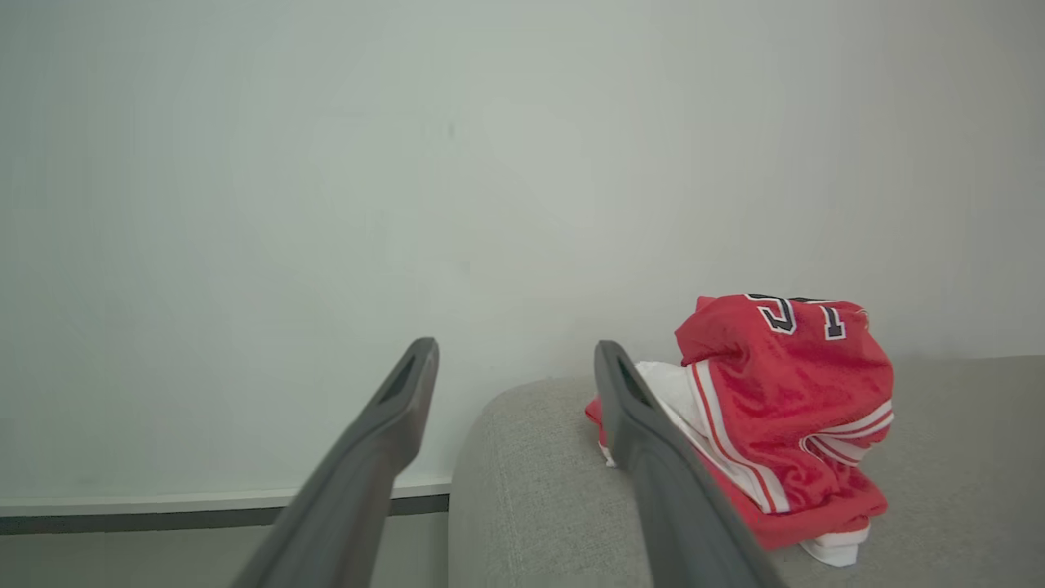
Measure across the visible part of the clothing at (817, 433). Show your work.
Physical size ≈ 17.3 cm
Edge pixels: (708, 296), (881, 513)
Size in the image = √((881 − 708)² + (513 − 296)²) = 278 px
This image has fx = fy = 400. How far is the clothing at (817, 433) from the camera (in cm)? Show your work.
Distance from the camera = focal length × physical size / size in the image = 400 × 17.3 / 278 = 24.9 cm
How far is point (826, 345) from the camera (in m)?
0.260
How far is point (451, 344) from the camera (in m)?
0.560
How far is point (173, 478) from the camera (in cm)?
57.3
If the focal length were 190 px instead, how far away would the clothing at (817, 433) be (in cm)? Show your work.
Distance from the camera = focal length × physical size / size in the image = 190 × 17.3 / 278 = 11.8 cm
